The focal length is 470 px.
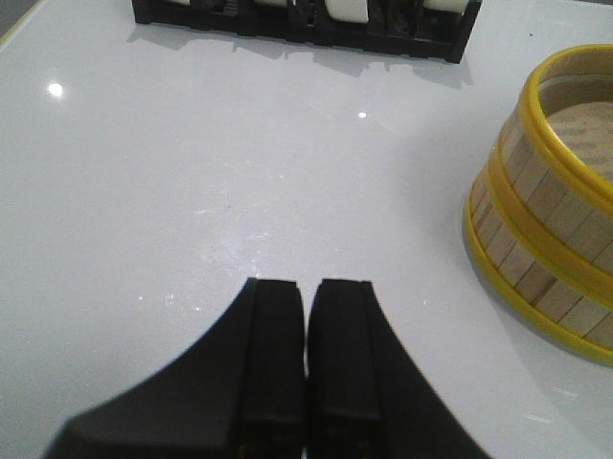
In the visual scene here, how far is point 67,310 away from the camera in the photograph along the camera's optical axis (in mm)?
323

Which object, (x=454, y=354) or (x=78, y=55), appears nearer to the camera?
(x=454, y=354)

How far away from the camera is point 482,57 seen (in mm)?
601

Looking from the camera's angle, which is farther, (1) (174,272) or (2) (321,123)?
(2) (321,123)

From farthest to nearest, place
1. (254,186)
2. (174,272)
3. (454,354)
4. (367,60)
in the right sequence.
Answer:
(367,60), (254,186), (174,272), (454,354)

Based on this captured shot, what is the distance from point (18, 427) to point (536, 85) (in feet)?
1.257

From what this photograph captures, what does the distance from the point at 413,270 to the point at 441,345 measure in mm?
64

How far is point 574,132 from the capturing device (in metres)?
0.366

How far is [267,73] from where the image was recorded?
536 mm

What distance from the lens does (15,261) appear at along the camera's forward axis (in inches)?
13.56

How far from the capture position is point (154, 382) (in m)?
0.073

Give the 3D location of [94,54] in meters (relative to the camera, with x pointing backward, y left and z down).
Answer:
(-0.528, 0.238, -0.172)

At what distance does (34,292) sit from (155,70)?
0.283 metres

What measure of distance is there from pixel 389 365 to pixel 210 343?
32 mm

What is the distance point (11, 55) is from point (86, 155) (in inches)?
7.50

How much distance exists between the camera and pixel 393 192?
16.84 inches

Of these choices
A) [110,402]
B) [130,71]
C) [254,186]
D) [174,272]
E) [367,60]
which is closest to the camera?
[110,402]

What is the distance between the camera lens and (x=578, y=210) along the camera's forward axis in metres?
0.281

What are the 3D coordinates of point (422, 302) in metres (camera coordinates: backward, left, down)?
(-0.354, -0.087, 0.071)

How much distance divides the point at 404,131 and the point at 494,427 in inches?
11.42

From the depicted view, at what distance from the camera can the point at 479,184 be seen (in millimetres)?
397

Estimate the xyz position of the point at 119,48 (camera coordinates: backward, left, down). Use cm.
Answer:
(-54.0, 21.5, -18.3)

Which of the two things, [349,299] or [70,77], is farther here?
[70,77]
